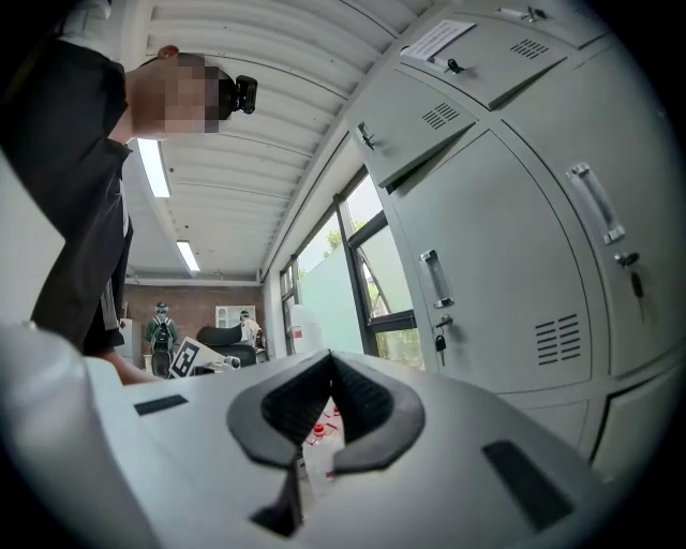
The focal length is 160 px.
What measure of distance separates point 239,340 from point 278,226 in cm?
229.9

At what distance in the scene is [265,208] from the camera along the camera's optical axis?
2259 mm

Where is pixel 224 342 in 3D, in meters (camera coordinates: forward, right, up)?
(0.845, -0.699, -0.425)

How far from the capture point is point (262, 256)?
142.85 inches

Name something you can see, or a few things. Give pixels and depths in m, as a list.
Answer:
- doors [483, 280]: 0.203 m

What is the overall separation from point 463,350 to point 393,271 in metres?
1.14

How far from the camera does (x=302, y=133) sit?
134.5 centimetres

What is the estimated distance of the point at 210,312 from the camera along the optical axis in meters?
3.50

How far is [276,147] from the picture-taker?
1421mm

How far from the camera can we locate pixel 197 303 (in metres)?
3.38

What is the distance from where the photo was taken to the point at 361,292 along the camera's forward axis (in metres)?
1.51

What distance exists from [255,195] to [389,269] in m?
1.99

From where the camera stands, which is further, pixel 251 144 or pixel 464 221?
pixel 251 144

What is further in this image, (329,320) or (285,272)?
(285,272)

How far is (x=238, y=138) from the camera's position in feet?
3.93

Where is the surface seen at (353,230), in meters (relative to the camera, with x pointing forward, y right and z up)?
(1.731, 0.170, 0.481)

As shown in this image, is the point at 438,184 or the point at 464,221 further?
the point at 438,184

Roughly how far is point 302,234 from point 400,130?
2444 mm
